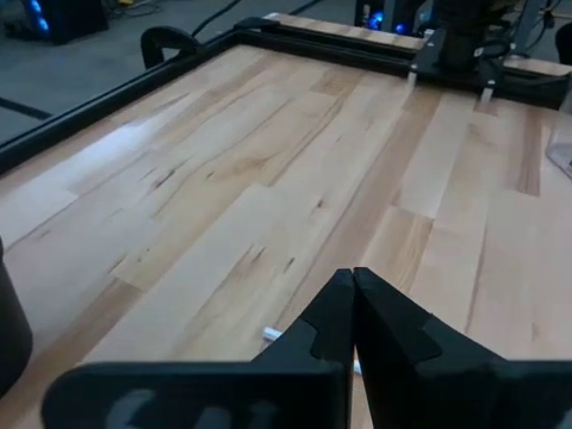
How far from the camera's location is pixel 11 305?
23.3 cm

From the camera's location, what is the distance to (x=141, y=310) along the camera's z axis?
11.10 inches

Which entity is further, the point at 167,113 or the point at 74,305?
the point at 167,113

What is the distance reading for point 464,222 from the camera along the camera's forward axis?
0.342 meters

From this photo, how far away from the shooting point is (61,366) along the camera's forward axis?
9.95 inches

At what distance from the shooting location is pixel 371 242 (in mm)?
327

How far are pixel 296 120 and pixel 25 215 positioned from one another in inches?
11.71

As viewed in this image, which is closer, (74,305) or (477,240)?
(74,305)

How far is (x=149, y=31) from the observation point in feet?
1.987

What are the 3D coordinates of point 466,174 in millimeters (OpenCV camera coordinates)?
(192, -42, 397)

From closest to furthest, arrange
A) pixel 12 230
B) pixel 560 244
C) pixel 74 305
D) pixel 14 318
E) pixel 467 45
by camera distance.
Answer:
pixel 14 318 → pixel 74 305 → pixel 560 244 → pixel 12 230 → pixel 467 45

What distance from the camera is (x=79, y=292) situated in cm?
29.5

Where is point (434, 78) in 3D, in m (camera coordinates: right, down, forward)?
(0.214, -0.197, 0.542)

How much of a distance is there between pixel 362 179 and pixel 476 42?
300 mm

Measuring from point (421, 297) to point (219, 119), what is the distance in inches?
12.80

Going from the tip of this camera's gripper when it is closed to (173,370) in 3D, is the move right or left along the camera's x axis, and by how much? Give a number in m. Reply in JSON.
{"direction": "left", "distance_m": 0.029}

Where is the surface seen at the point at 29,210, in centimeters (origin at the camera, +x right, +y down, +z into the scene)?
(-23.1, -0.4, 36.4)

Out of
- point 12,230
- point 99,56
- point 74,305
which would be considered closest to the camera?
point 74,305

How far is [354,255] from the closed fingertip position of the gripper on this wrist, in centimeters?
21.1

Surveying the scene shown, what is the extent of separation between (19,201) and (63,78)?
2.556 meters

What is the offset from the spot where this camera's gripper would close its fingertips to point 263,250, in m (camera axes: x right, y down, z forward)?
(-0.036, 0.010, 0.214)

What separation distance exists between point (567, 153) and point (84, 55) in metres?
3.125

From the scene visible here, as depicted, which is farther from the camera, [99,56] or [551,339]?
[99,56]

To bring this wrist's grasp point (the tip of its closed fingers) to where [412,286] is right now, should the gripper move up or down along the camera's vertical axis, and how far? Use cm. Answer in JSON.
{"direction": "down", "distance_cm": 3.6}

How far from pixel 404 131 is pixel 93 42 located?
3.192 m

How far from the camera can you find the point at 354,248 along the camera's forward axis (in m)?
0.321

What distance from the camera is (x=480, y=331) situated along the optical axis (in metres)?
0.260
